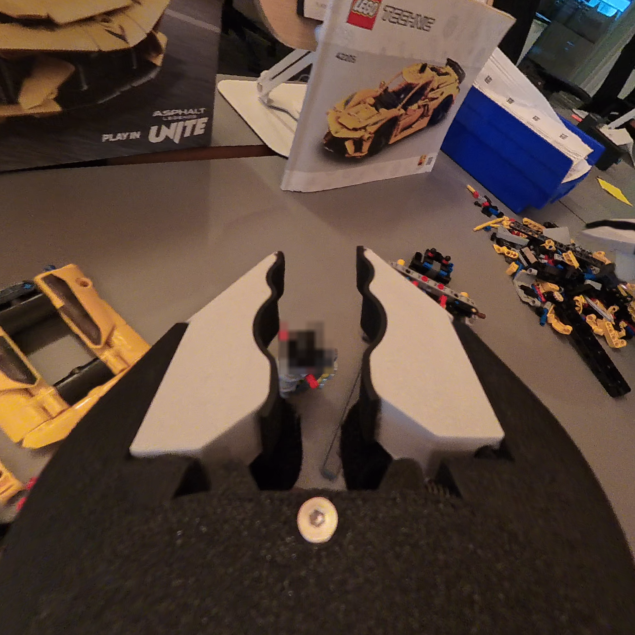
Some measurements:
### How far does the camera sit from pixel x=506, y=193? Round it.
~0.50 metres

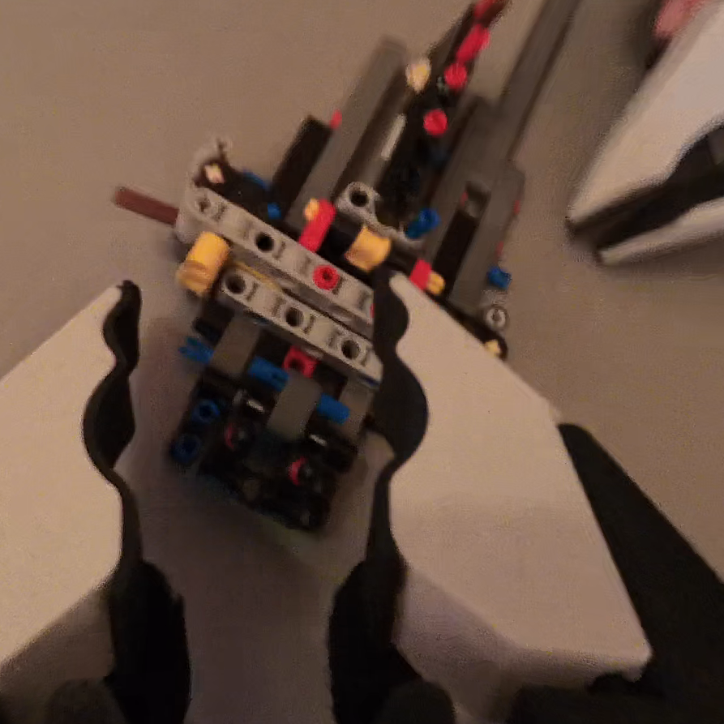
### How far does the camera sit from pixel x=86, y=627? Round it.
~0.06 metres

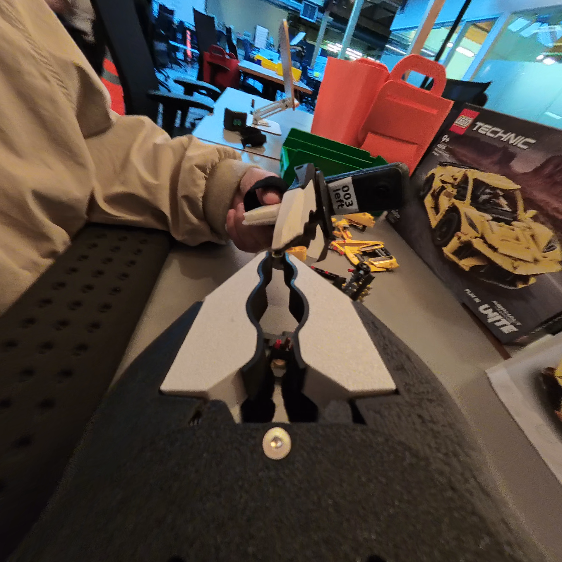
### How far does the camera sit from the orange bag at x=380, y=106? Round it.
~0.63 metres

